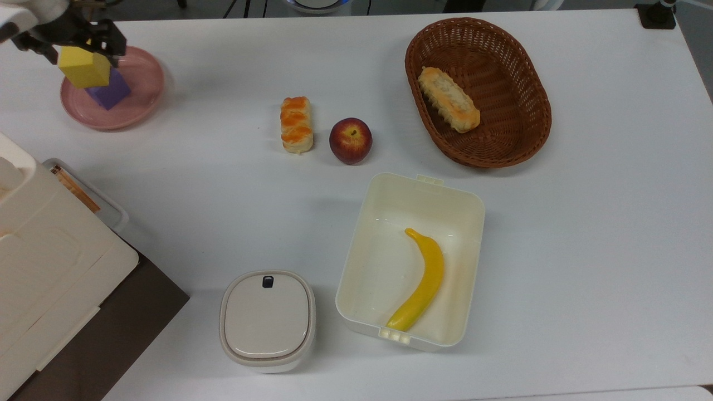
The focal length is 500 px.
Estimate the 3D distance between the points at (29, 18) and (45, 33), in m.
0.052
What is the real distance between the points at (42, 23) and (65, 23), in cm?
3.7
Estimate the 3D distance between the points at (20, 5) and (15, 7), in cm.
0.7
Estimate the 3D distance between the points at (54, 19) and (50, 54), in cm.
15.3
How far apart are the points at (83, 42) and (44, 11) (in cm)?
11.3
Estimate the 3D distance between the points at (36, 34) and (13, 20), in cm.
6.4
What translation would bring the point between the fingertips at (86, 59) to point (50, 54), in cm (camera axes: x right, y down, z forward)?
-3.9, 0.0, -2.8
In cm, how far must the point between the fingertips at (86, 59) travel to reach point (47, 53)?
5.4
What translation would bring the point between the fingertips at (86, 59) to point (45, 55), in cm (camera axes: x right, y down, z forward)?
-4.1, 0.4, -3.7
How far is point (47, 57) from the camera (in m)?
0.759
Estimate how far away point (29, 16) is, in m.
0.593
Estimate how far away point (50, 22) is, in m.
0.631
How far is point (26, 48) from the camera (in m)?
0.729
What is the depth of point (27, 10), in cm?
58.6
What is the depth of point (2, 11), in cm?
57.7
